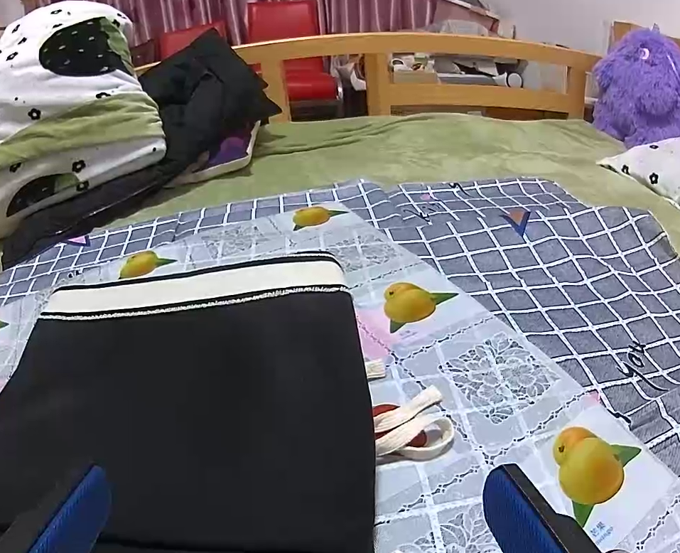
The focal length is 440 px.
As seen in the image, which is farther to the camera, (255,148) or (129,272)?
(255,148)

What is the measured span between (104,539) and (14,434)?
0.141 m

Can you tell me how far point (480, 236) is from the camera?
0.532m

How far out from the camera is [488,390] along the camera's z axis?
324 mm

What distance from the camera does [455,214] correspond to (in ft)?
1.996

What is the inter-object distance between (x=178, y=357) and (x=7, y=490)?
0.165m

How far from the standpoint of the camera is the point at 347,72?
1.885 m

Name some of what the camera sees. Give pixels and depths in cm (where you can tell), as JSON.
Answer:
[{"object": "purple plush toy", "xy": [645, 84]}, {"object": "loose cream drawstring", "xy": [407, 428], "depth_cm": 27.5}, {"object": "green blanket", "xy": [432, 148], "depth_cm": 92.1}, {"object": "grey checked sheet", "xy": [610, 297], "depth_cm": 42.1}]

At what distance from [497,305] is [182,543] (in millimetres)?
356

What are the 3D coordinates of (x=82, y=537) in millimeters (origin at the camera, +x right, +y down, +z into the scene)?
(-57, 57, 73)

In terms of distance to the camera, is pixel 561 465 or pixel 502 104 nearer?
pixel 561 465

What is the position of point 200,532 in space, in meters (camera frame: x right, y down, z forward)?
(-0.074, 0.135, 0.197)

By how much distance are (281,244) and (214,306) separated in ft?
0.693

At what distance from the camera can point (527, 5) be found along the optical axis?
1660mm

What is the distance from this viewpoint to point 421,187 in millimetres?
699

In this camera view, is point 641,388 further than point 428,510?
Yes

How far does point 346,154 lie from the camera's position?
0.893 metres

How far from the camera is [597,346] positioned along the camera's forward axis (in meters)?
0.359
